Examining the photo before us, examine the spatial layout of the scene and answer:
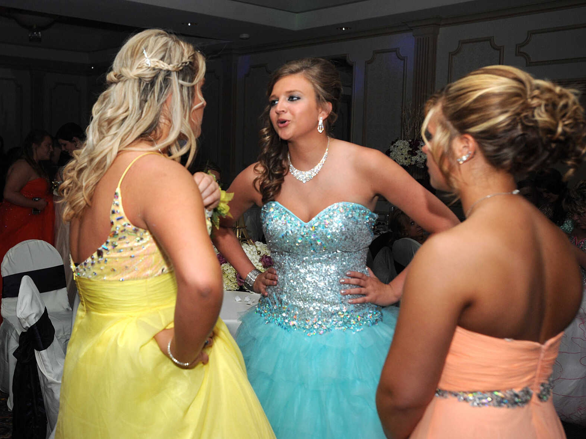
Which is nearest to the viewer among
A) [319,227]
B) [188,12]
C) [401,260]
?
[319,227]

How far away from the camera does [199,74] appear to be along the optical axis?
1.48m

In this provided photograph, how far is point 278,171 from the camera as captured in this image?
223 centimetres

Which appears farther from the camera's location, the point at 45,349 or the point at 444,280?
the point at 45,349

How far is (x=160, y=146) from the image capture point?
1.40 metres

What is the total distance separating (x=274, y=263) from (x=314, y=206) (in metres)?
0.30

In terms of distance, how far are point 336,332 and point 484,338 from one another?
39.4 inches

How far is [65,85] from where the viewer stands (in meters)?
11.9

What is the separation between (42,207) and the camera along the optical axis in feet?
17.1

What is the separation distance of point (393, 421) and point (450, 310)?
291mm

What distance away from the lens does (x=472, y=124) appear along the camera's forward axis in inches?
42.6

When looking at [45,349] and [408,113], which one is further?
[408,113]

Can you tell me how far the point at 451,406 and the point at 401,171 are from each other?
111cm

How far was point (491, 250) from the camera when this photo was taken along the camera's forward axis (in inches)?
40.0

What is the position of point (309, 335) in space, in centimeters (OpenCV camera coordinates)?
(6, 42, 205)

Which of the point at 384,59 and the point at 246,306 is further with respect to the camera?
the point at 384,59

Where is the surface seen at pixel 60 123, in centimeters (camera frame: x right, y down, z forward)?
(-481, -198, 1188)

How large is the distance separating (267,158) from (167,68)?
35.9 inches

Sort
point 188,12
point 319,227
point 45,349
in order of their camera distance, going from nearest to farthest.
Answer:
point 319,227
point 45,349
point 188,12

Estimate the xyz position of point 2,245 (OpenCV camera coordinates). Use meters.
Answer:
(-2.60, 0.23, 5.13)

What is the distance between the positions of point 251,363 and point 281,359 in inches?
5.4

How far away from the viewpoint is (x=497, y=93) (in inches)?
41.8

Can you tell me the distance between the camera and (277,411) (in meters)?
1.97
